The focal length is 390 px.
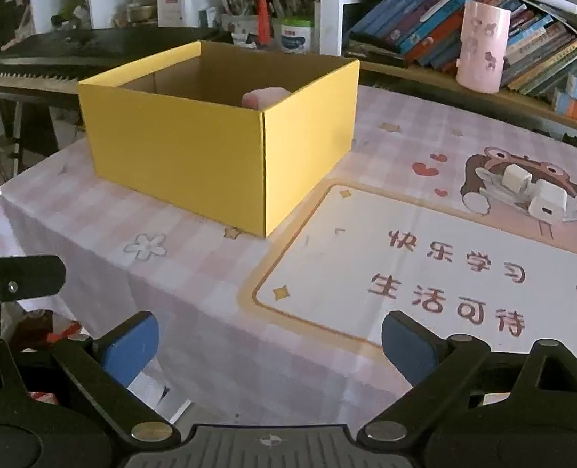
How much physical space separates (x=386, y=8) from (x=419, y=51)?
111 millimetres

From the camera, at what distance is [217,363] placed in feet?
1.02

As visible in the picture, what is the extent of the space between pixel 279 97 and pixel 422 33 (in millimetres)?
448

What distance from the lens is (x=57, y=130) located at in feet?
4.56

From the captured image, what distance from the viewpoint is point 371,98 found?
660 mm

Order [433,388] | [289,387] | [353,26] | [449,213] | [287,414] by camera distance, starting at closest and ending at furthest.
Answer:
[433,388] < [289,387] < [287,414] < [449,213] < [353,26]

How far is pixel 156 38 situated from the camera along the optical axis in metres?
0.83

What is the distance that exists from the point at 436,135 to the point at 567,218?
0.23 meters

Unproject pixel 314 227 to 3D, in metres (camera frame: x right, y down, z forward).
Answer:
(0.024, -0.006, 0.367)

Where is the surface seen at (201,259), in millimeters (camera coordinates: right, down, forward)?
(-73, 22, 328)

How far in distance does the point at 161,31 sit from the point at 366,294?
0.88 meters

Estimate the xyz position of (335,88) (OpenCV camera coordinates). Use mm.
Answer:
(49, -148, 386)

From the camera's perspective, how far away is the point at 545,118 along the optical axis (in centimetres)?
61.2

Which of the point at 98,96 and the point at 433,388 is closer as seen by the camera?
the point at 433,388

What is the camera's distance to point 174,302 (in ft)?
0.98

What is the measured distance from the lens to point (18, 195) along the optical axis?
399 millimetres

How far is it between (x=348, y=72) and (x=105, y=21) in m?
1.04

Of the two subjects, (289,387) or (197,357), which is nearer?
(289,387)

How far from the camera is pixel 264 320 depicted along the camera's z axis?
0.28 m

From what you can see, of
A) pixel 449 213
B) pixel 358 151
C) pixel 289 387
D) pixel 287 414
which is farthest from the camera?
pixel 358 151

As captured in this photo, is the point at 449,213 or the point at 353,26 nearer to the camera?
the point at 449,213

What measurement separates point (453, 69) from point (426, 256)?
0.54 metres

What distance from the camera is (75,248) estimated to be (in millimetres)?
342
